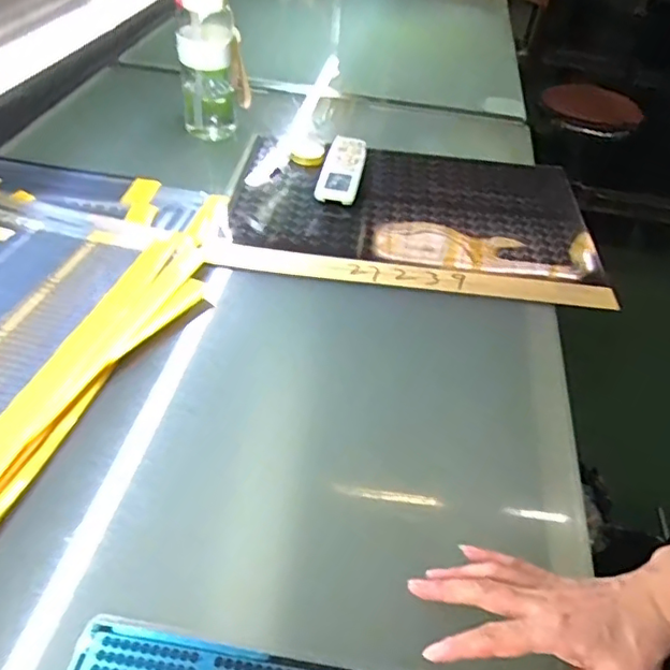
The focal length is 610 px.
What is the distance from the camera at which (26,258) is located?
700 mm

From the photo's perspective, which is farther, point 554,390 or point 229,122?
point 229,122

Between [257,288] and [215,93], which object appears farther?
[215,93]

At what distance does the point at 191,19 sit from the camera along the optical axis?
2.904 ft

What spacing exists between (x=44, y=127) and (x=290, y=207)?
2.074ft

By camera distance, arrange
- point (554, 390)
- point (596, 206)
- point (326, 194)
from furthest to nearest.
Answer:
1. point (596, 206)
2. point (326, 194)
3. point (554, 390)

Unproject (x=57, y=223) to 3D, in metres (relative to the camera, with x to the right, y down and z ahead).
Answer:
(-0.343, -0.137, 0.759)

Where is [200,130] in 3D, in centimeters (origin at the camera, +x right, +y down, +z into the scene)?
(-22.1, -33.5, 100.8)

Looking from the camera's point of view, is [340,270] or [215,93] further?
[215,93]

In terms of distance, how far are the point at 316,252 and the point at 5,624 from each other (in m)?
0.517

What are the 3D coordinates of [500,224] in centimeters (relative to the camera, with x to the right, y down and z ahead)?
(24.0, -15.9, 88.9)

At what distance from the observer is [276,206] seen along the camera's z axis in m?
0.853

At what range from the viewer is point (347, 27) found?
2306mm

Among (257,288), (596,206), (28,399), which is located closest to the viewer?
(28,399)

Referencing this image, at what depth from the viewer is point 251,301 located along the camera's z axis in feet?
2.207

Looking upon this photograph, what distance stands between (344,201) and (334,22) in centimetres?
175.1

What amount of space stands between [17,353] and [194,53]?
54.8 centimetres

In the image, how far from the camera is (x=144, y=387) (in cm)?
58.1

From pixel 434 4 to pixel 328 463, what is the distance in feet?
5.865

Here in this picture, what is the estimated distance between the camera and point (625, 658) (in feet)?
1.227

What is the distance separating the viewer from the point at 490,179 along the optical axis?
947mm

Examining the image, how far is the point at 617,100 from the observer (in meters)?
1.923

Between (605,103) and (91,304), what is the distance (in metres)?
1.804
